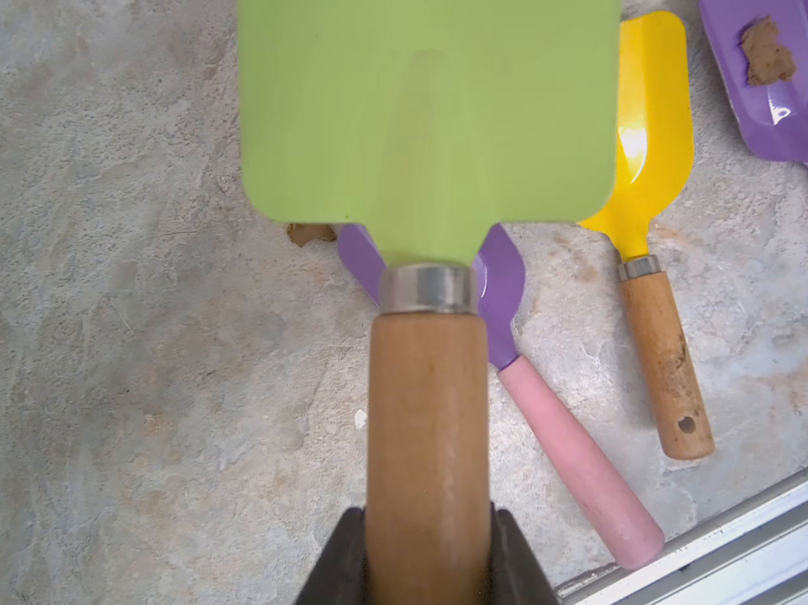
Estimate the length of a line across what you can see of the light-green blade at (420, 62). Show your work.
Real span: about 7.4 cm
Edge pixels: (240, 62), (617, 62)
Span in pixels = 617 - 240 = 377 px
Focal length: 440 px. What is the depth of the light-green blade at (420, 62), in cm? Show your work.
Distance = focal length * real span / span in pixels = 440 * 7.4 / 377 = 8.6 cm
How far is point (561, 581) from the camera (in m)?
0.232
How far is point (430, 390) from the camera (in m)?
0.073
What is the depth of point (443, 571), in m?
0.070
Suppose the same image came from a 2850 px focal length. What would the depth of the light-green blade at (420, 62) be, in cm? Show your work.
Distance = focal length * real span / span in pixels = 2850 * 7.4 / 377 = 55.9 cm
